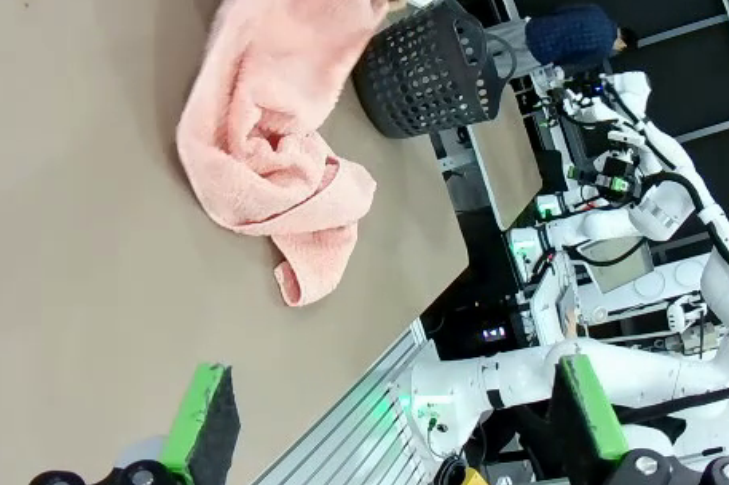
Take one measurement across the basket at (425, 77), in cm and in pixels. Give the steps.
Real size ~ 20.5 cm
Edges: (400, 21), (452, 127)
Size in the image = sqrt((452 - 400)**2 + (127 - 21)**2) = 118 px
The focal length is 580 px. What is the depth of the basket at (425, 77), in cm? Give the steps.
Distance from the camera = focal length * real size / size in the image = 580 * 20.5 / 118 = 100.8 cm
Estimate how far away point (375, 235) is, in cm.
90.9
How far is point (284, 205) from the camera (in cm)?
63.5
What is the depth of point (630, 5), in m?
4.036
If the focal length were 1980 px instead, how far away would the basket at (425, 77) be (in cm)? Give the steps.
Distance from the camera = focal length * real size / size in the image = 1980 * 20.5 / 118 = 344.0 cm
